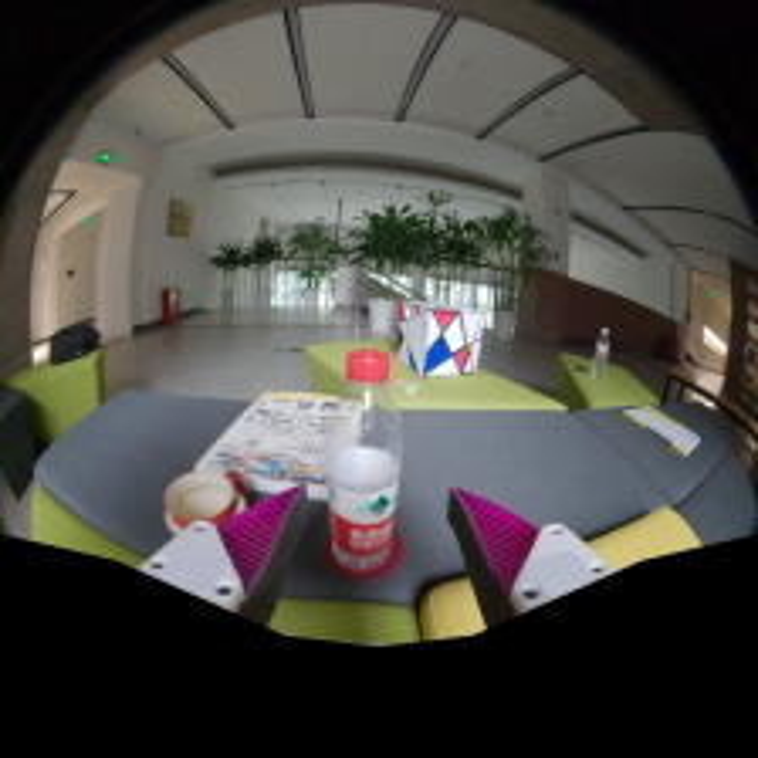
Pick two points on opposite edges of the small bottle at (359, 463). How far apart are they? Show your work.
Physical size ≈ 5.6 cm
Edge pixels: (329, 463), (400, 463)
Size in the image = 400 - 329 = 71 px
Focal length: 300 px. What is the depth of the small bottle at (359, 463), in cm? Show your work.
Distance from the camera = focal length * physical size / size in the image = 300 * 5.6 / 71 = 23.7 cm
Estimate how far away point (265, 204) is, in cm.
698.7
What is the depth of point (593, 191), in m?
3.355
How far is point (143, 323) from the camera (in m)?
3.434
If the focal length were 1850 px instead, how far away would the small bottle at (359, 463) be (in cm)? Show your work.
Distance from the camera = focal length * physical size / size in the image = 1850 * 5.6 / 71 = 145.9 cm
